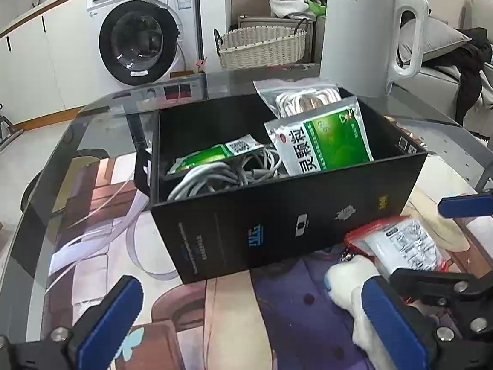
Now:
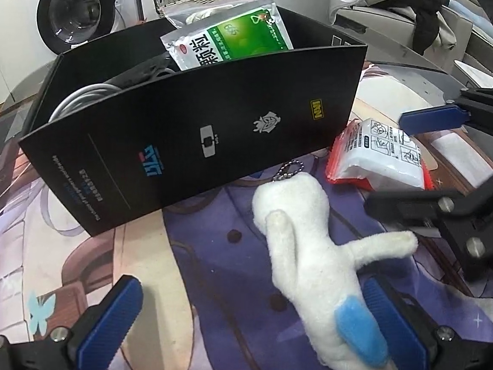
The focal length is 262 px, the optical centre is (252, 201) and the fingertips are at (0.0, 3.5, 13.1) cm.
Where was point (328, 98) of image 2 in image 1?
[392, 194]
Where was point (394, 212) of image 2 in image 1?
[415, 291]
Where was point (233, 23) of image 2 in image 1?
[325, 120]
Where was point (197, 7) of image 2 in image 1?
[284, 87]
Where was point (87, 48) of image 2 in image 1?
[183, 109]
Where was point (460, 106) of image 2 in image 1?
out of view
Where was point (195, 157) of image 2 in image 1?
[287, 235]
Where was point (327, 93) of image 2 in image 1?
[392, 190]
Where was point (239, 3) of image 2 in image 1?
[321, 89]
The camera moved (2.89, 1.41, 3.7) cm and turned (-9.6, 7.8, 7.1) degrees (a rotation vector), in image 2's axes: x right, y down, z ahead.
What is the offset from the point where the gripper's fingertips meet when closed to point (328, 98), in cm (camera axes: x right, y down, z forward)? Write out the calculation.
In image 1: (392, 194)
Lens distortion: too large to triangulate
Estimated depth ≈ 13.6 cm
Right of the camera ≈ 4.3 cm
Down from the camera ≈ -5.8 cm
Offset = (right, down, depth) - fingertips = (4.3, -5.8, 13.6) - (0.0, 3.5, 13.1) = (4.3, -9.3, 0.5) cm
Would closing now pinch that exact spot? no
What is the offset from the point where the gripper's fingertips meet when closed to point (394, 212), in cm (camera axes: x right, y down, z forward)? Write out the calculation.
In image 1: (415, 291)
Lens distortion: too large to triangulate
Estimated depth ≈ 12.2 cm
Right of the camera ≈ 7.3 cm
Down from the camera ≈ 0.6 cm
Offset = (right, down, depth) - fingertips = (7.3, 0.6, 12.2) - (0.0, 3.5, 13.1) = (7.3, -2.9, -0.9) cm
Would closing now pinch that exact spot? no
